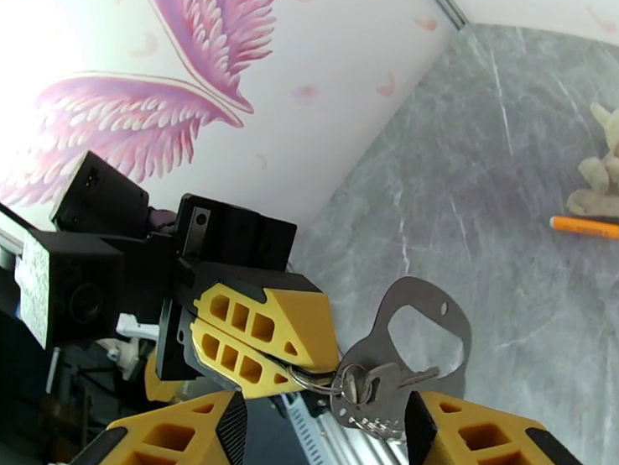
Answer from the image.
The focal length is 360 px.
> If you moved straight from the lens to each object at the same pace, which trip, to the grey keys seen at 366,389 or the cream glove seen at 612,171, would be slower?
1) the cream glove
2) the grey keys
1)
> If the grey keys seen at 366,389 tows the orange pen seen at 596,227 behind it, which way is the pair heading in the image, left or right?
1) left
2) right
1)
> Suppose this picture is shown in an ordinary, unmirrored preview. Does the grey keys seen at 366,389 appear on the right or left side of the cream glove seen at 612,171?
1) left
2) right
1)
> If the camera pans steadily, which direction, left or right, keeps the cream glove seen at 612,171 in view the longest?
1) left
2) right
2)
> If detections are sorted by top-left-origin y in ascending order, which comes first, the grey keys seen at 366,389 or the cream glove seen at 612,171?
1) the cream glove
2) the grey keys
1)
